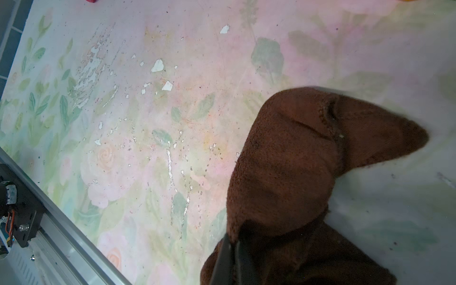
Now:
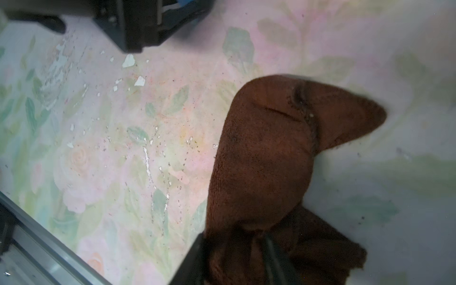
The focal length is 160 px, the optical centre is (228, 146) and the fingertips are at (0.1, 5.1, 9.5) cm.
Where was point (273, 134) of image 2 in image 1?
[297, 148]
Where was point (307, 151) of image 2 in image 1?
[330, 171]
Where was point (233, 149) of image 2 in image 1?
[253, 153]
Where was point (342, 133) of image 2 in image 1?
[376, 152]
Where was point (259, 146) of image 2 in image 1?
[280, 157]
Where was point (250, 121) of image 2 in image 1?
[275, 131]
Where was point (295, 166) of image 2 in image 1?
[317, 182]
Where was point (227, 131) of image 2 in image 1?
[250, 137]
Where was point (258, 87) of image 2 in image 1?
[288, 99]
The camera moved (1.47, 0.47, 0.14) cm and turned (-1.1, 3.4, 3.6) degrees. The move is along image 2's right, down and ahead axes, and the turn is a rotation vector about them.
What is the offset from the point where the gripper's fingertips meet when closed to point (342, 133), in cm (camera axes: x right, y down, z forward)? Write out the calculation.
In image 1: (376, 152)
Lens distortion: small
Corrected for the turn = (376, 152) rotated by (1.1, -3.4, -3.6) degrees = (359, 140)
Parallax in x = 359 - 342 = 17 px
Pixels from centre = 359 - 228 = 131 px
Depth = (focal length × move right - pixels from centre × move ahead) / parallax = (160 × 1.47 - 131 × 0.14) / 17 = (235.2 - 18.34) / 17 = 216.86 / 17 = 12.8 cm
Right of the camera = (x - centre x) × depth / focal length = (342 - 228) × 12.8 / 160 = 9.1 cm
Down from the camera = (y - centre y) × depth / focal length = (133 - 146) × 12.8 / 160 = -1.0 cm
Offset = (right, down, depth) - fingertips = (9.1, -1.0, 12.8) - (0.1, 5.1, 9.5) = (9.0, -6.1, 3.3) cm
Between the fingers? no
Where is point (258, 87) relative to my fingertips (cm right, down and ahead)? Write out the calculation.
In image 1: (288, 99)
Lens distortion: small
Corrected for the turn = (288, 99) rotated by (1.1, -3.4, -3.6) degrees = (275, 93)
Parallax in x = 275 - 258 = 17 px
Pixels from centre = 275 - 228 = 47 px
Depth = (focal length × move right - pixels from centre × move ahead) / parallax = (160 × 1.47 - 47 × 0.14) / 17 = (235.2 - 6.58) / 17 = 228.62 / 17 = 13.4 cm
Right of the camera ≈ 2.5 cm
Down from the camera ≈ -4.6 cm
Offset = (right, down, depth) - fingertips = (2.5, -4.6, 13.4) - (0.1, 5.1, 9.5) = (2.4, -9.7, 3.9) cm
Between the fingers? no
